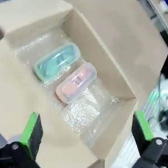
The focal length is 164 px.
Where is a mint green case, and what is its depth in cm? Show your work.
Position in the image: (56, 62)
Opposite edges: (51, 52), (63, 71)
Span in the image = √((63 - 51)² + (71 - 52)²) = 22 px
Physical span ≈ 6.4 cm
Distance = focal length × physical span / span in the image = 164 × 6.4 / 22 = 47.7 cm
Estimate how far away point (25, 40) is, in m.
0.45
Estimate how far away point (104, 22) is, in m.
0.71
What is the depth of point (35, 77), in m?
0.43
